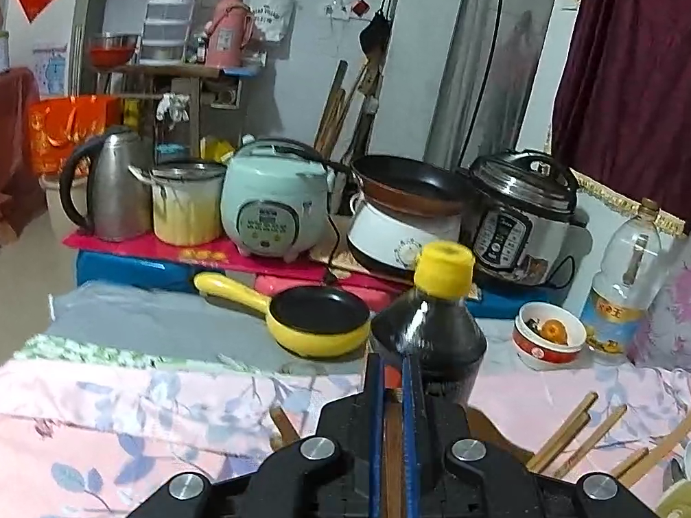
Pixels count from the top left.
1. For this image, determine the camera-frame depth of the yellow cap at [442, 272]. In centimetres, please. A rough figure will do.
Depth: 24cm.
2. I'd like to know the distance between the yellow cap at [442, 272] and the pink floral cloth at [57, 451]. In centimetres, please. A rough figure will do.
That's roughly 41cm.
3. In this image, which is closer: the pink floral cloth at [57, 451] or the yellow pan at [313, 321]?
The pink floral cloth is closer.
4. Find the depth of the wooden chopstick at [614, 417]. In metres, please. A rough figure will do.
I'd estimate 0.21m.
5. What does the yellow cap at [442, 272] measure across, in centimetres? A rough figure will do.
Best guess: 3cm.
